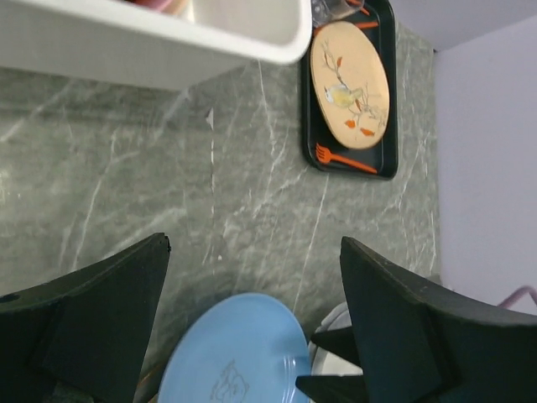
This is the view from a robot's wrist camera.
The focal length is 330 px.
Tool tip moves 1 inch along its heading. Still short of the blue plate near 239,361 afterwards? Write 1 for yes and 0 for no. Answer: 0
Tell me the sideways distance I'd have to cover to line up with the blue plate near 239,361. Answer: From here, 1 inch to the left.
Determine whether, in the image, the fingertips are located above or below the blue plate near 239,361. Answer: The fingertips appear above the blue plate near 239,361 in the image.
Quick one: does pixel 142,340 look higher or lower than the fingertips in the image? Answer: Pixel 142,340 is lower in the image.
